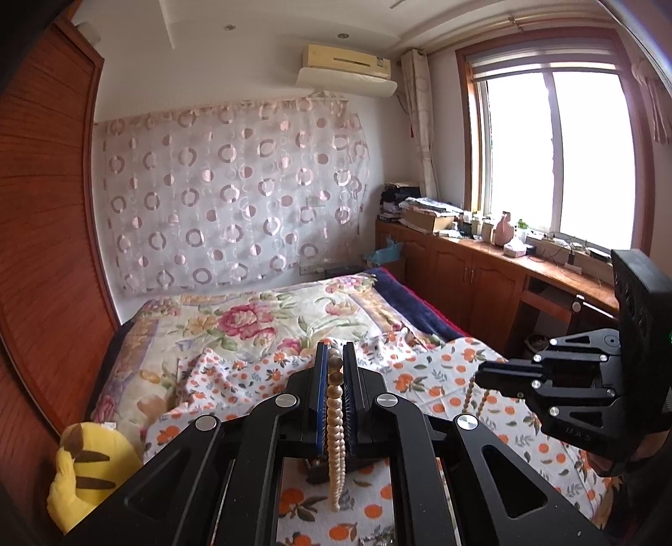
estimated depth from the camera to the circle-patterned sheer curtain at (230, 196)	179.9 centimetres
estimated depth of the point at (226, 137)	160.9 centimetres
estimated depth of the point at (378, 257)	198.1 centimetres
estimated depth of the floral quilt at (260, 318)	115.3 centimetres
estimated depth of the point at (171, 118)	136.6 centimetres
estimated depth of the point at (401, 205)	206.9 centimetres
